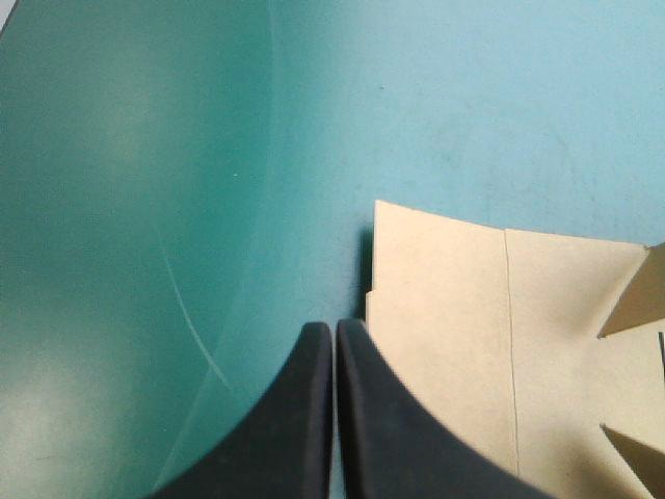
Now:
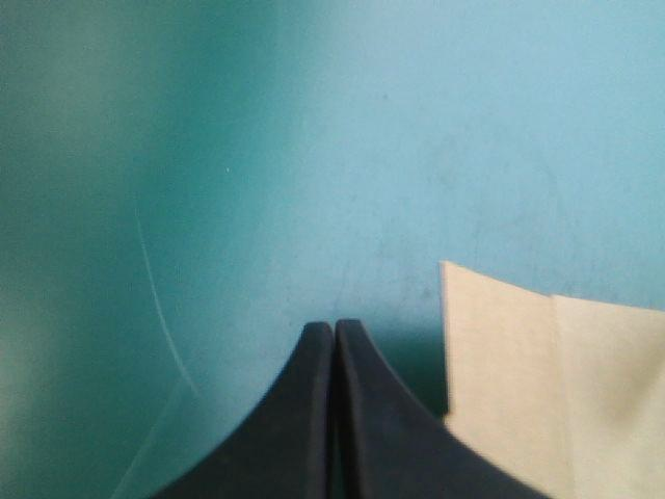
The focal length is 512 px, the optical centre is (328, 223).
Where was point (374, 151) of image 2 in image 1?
[375, 139]
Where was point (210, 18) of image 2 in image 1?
[207, 38]
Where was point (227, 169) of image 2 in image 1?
[235, 174]
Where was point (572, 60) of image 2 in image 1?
[573, 23]
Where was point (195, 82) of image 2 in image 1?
[199, 98]
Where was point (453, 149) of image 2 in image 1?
[455, 127]
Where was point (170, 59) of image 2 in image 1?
[175, 81]
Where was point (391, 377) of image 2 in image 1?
on the gripper
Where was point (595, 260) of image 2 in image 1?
[618, 220]
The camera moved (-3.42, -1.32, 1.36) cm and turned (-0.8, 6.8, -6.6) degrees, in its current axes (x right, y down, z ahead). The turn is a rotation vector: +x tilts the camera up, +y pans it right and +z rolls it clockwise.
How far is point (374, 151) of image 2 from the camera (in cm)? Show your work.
Same point in image 1: (375, 139)
Lens distortion: small
Corrected for the turn = (375, 139) rotated by (0.8, -6.8, 6.6) degrees = (324, 135)
Parallax in x = 324 − 374 = -50 px
Pixels from centre = 324 − 328 = -4 px
Depth = (focal length × move right − pixels from centre × move ahead) / parallax = (512 × (-3.42) − (-4) × 1.36) / (-50) = (-1751.04 − (-5.44)) / (-50) = -1745.6 / (-50) = 34.9 cm
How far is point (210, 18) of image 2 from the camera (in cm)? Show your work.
Same point in image 1: (207, 38)
Lens distortion: small
Corrected for the turn = (207, 38) rotated by (0.8, -6.8, 6.6) degrees = (164, 7)
Parallax in x = 164 − 210 = -46 px
Pixels from centre = 164 − 328 = -164 px
Depth = (focal length × move right − pixels from centre × move ahead) / parallax = (512 × (-3.42) − (-164) × 1.36) / (-46) = (-1751.04 − (-223.04)) / (-46) = -1528 / (-46) = 33.2 cm
